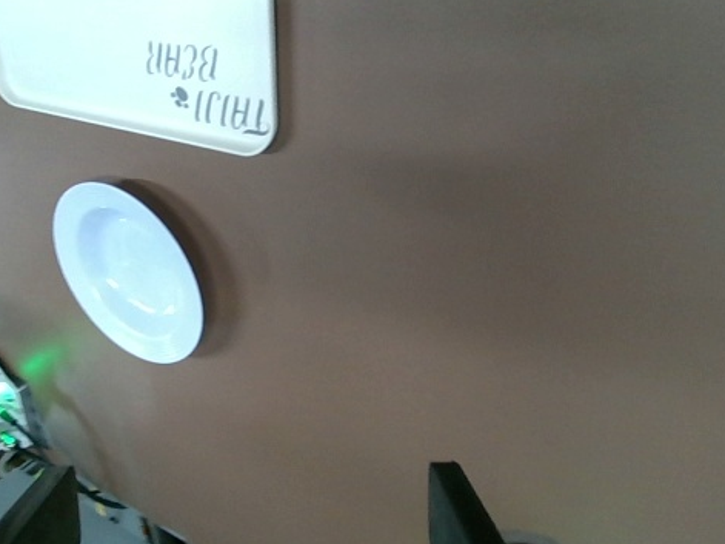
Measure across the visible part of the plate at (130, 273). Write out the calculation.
Physical span ≈ 21.9 cm
Edge pixels: (74, 186), (182, 359)
Apparent span = √((182 − 74)² + (359 − 186)²) = 204 px
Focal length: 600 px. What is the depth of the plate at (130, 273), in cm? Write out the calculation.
Depth = focal length × physical span / apparent span = 600 × 21.9 / 204 = 64.4 cm
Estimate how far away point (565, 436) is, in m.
0.47
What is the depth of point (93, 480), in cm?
103.7
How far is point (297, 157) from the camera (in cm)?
49.2
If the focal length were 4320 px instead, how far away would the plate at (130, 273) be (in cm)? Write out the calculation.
Depth = focal length × physical span / apparent span = 4320 × 21.9 / 204 = 463.8 cm
